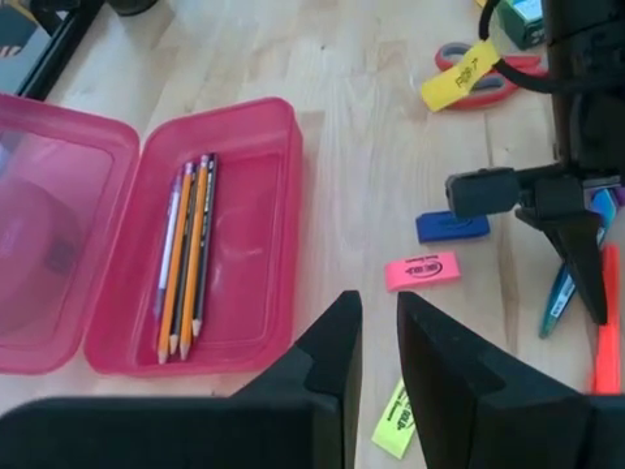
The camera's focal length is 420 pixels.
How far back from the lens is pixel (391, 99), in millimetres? 380 millimetres
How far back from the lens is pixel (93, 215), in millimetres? 365 millimetres
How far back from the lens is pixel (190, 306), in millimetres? 309 millimetres
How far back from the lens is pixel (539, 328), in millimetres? 250 millimetres
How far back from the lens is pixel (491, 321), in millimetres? 260 millimetres
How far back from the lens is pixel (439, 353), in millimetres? 71 millimetres
